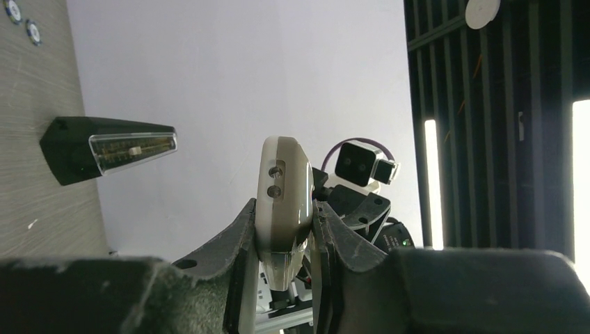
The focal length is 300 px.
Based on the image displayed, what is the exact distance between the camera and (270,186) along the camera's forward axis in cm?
11.4

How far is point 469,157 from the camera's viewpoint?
227.1 cm

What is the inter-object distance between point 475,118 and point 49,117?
99.04 inches

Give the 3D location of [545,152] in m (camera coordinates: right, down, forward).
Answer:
(1.518, -0.091, 1.803)

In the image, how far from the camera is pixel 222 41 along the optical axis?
79.4 cm

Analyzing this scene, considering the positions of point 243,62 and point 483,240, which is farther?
point 483,240

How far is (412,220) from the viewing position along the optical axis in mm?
999

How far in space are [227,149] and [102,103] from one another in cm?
31.6

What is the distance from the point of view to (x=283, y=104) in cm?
85.2

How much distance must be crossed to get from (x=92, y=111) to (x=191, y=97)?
23.1cm

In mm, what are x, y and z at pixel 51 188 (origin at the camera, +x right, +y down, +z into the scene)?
(-398, 34, 486)

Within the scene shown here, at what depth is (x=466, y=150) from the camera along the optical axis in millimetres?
2360

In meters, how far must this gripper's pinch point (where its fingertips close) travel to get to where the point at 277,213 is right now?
0.040

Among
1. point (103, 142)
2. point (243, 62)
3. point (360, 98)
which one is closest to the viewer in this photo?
point (103, 142)

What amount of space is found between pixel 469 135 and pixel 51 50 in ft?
8.100

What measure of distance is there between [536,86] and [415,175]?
1407 mm

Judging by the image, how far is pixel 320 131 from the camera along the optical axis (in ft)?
2.912

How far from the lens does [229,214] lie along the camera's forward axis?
0.829m

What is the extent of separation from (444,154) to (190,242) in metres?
2.368

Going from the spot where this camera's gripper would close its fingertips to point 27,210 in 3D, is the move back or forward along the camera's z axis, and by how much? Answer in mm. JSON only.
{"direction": "forward", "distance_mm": 267}

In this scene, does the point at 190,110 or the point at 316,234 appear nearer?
the point at 316,234

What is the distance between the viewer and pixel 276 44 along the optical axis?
83.5 cm

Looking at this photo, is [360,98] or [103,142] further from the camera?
[360,98]

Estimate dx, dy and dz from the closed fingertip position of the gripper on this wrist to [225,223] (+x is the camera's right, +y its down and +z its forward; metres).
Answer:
(-0.187, 0.136, 0.678)

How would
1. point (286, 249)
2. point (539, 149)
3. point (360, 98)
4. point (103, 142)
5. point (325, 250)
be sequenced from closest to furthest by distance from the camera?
1. point (325, 250)
2. point (286, 249)
3. point (103, 142)
4. point (360, 98)
5. point (539, 149)

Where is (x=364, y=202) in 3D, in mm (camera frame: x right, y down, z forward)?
(65, 32, 278)

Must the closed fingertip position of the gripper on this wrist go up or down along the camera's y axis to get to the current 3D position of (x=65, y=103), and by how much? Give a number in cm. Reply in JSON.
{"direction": "up", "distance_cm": 14.4}
